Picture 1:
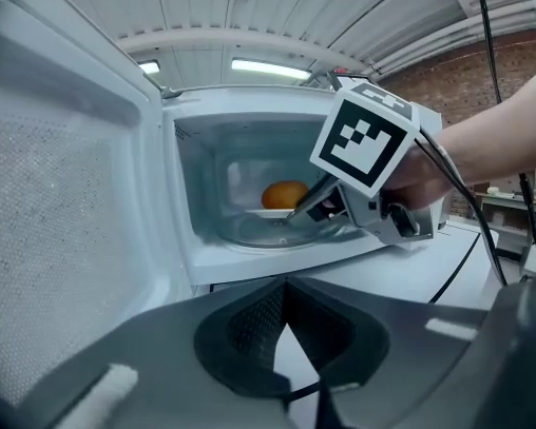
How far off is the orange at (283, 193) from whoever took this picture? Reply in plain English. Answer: Depth: 26.9 centimeters.
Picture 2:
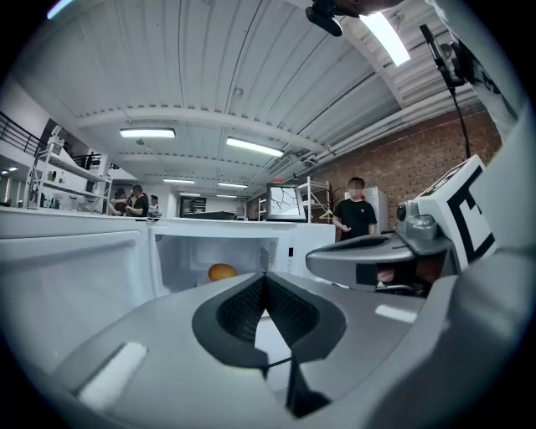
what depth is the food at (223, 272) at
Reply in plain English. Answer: About 33.6 centimeters from the camera.
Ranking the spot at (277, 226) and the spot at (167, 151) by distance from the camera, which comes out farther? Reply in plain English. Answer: Farther: the spot at (167, 151)
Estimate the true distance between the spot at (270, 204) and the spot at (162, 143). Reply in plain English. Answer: approx 358.4 centimeters
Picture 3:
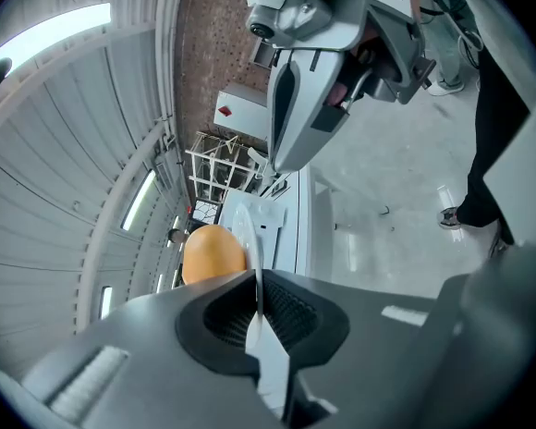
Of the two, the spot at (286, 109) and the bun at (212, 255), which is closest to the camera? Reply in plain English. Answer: The spot at (286, 109), I think.
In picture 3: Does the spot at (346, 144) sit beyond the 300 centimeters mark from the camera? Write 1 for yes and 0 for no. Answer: 0
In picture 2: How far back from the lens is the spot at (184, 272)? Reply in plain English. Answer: That's 39.9 centimeters.
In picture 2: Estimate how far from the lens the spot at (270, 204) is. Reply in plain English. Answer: I'd say 36.8 centimeters.
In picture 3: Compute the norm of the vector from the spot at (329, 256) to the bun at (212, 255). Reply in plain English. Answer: About 51.7 centimeters, straight-line.
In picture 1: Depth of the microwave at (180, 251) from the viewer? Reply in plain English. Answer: 18.2 centimeters.
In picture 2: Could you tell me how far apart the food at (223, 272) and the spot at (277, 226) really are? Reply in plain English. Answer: Estimated: 21.2 centimeters.
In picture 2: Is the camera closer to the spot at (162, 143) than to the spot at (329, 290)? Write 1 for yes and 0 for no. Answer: 0
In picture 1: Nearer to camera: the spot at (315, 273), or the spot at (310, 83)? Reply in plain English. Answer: That's the spot at (315, 273).
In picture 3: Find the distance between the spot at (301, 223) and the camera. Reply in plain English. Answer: Approximately 46.8 centimeters.
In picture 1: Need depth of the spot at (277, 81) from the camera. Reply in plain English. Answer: 260.9 centimeters from the camera.
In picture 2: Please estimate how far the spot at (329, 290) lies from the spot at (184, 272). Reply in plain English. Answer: Straight line: 51.2 centimeters.
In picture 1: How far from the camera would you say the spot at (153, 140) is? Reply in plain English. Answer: Roughly 13.1 centimeters from the viewpoint.
